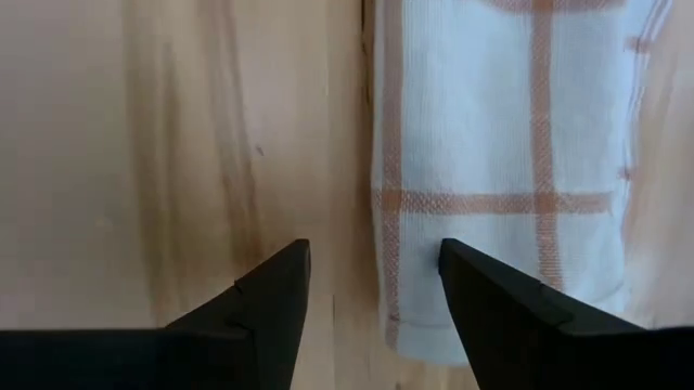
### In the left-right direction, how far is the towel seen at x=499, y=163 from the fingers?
Right by 4.2 centimetres

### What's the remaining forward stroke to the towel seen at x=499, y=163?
Approximately 2.0 centimetres

